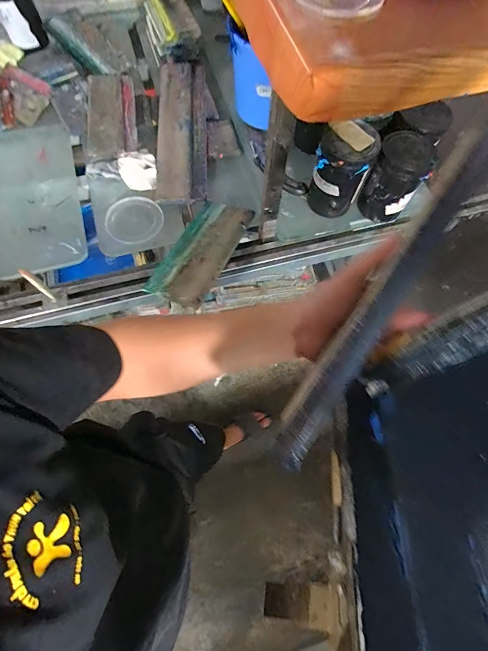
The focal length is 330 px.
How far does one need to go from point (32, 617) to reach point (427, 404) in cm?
33.4

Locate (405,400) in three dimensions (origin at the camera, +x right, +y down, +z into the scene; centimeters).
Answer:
(16.5, 7.7, 33.8)

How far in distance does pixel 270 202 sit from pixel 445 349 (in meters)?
0.436

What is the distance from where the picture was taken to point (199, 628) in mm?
1172

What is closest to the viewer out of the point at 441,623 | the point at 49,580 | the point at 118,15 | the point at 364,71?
the point at 49,580

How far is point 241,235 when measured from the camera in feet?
2.442

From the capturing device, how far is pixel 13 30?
101.4 cm

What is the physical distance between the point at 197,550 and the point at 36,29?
1.871 metres

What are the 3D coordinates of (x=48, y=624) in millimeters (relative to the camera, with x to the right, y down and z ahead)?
(-113, 173, 192)

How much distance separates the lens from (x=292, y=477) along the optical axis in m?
1.370

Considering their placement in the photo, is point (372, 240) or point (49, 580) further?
point (372, 240)

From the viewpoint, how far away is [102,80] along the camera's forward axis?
2.943ft

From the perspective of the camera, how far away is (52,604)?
19.7 cm

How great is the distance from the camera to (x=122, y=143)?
31.84 inches

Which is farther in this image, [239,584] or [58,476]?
[239,584]

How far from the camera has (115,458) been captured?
1.373 ft

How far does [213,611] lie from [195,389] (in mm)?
811

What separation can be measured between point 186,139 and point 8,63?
59.5 centimetres

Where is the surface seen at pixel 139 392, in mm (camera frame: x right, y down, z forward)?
(-118, 75, 373)

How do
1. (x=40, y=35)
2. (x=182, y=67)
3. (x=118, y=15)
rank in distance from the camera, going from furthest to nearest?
(x=118, y=15) → (x=40, y=35) → (x=182, y=67)

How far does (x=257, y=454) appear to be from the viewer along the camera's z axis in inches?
56.16

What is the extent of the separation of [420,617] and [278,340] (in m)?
0.236
